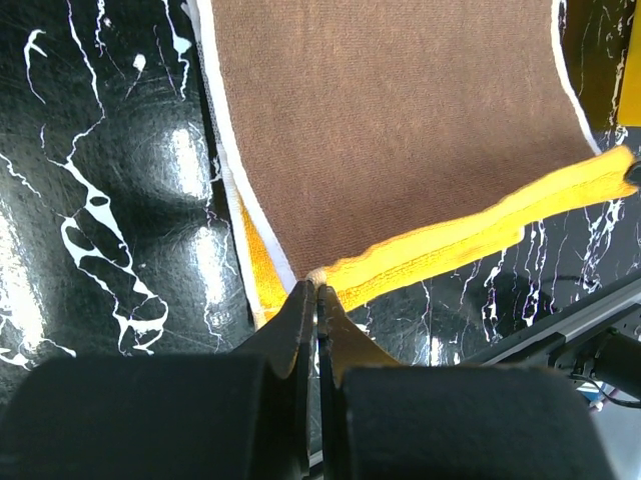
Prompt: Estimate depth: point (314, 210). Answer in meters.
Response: Maybe 0.217 metres.

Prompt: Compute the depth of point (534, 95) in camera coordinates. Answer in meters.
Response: Point (534, 95) sits about 0.288 metres away.

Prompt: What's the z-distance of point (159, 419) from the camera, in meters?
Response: Point (159, 419) sits about 0.030 metres away.

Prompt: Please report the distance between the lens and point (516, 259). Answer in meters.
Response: 0.357 metres.

